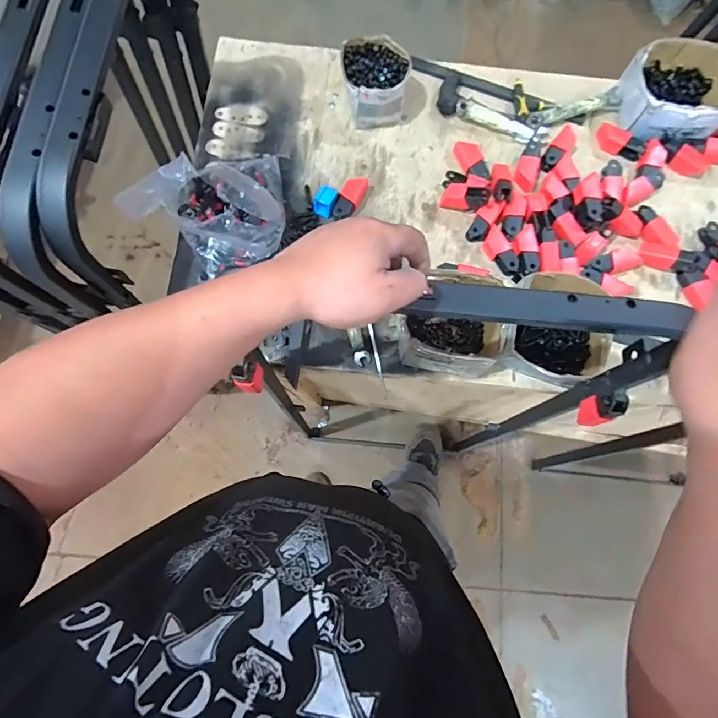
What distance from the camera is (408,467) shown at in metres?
1.281

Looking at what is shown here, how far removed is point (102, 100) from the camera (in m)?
0.438

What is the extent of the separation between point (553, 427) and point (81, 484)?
1409 mm

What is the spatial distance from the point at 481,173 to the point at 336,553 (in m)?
0.697

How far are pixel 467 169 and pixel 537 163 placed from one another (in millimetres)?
134

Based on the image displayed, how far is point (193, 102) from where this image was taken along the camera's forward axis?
2.726ft

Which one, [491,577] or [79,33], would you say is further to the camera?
[491,577]

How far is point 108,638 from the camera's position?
20.3 centimetres

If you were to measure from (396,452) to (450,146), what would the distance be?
933mm

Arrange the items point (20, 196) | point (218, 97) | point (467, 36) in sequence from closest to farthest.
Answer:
point (20, 196) → point (218, 97) → point (467, 36)

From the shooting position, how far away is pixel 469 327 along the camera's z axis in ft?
2.263

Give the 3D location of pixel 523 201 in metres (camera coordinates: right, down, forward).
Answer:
(0.289, -0.277, 0.739)

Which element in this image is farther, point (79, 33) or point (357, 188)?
point (357, 188)

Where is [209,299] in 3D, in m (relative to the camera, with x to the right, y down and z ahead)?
(-0.101, -0.041, 0.285)

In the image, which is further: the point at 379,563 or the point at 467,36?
the point at 467,36

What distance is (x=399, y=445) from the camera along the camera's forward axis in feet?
4.585

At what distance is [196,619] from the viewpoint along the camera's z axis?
9.00 inches

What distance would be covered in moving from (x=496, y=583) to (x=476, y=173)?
4.089 ft

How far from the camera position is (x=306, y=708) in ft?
0.677

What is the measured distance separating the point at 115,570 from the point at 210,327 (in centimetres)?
16.6

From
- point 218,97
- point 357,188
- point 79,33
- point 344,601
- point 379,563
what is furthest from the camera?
point 218,97

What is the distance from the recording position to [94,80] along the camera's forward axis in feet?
1.435

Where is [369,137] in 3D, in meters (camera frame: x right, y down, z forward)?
(0.020, -0.412, 0.782)
